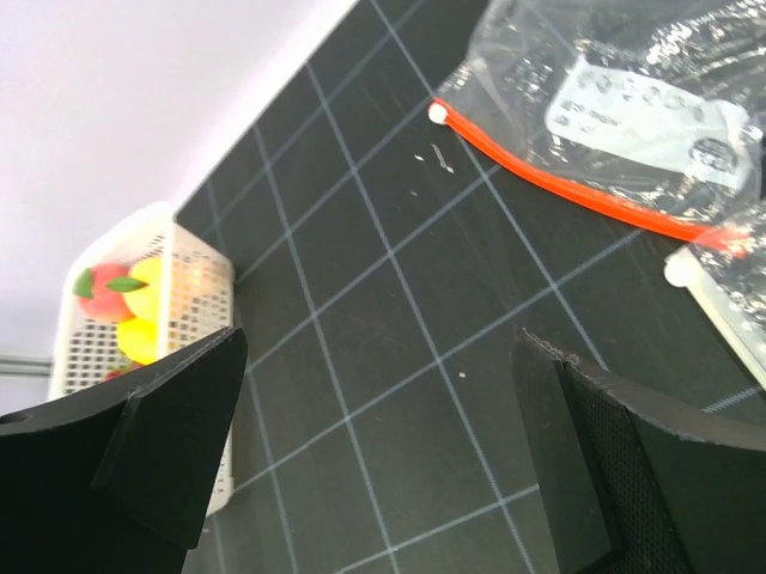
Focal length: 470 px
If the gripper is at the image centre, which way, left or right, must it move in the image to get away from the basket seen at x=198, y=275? right
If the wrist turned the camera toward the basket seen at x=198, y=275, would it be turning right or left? left
